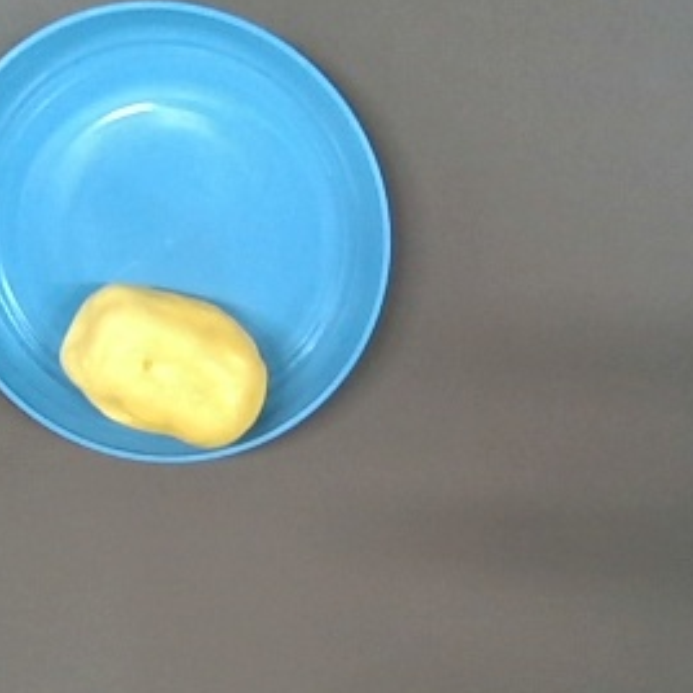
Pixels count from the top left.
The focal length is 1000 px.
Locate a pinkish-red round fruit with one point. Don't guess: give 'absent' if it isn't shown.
absent
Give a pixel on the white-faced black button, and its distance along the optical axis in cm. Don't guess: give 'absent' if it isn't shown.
absent
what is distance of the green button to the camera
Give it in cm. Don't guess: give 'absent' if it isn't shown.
absent
